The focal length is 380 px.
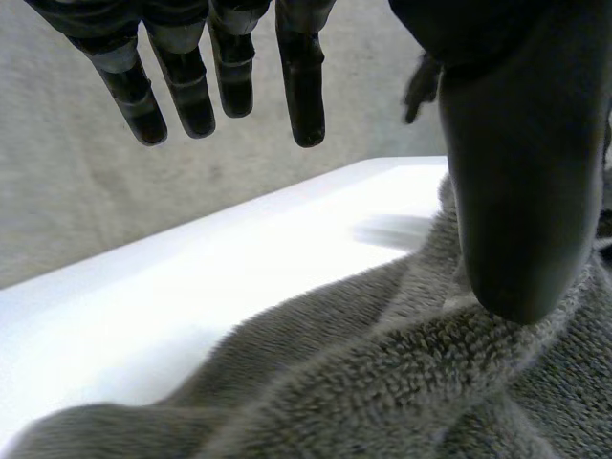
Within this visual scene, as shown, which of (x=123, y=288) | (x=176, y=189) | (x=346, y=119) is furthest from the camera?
(x=346, y=119)

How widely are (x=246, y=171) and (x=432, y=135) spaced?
2.318 ft

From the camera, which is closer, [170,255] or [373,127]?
[170,255]

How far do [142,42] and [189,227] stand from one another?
30.2 cm

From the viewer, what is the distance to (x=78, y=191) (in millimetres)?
552

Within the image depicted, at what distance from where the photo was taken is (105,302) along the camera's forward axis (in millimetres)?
435

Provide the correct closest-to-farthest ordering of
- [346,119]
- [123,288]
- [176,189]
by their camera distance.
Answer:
[123,288], [176,189], [346,119]

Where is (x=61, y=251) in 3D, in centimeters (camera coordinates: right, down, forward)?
(-36.0, 2.8, 54.6)

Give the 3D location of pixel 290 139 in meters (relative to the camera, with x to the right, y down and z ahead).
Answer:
(-0.036, -0.200, 0.803)

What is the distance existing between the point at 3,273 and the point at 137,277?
19.1 cm

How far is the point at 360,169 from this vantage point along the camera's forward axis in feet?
2.79

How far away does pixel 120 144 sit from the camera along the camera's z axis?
0.58 metres

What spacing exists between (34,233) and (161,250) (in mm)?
169

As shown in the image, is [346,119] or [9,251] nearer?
[9,251]

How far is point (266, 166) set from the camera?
2.530ft

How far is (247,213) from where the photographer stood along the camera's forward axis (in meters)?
0.67

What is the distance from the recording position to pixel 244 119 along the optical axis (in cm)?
72.3

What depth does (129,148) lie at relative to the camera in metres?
0.59

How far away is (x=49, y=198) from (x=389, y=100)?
826 mm

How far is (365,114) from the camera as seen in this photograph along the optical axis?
3.138ft

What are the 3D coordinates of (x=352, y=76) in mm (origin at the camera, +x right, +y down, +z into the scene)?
(110, -380, 907)

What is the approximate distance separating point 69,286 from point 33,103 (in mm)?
253
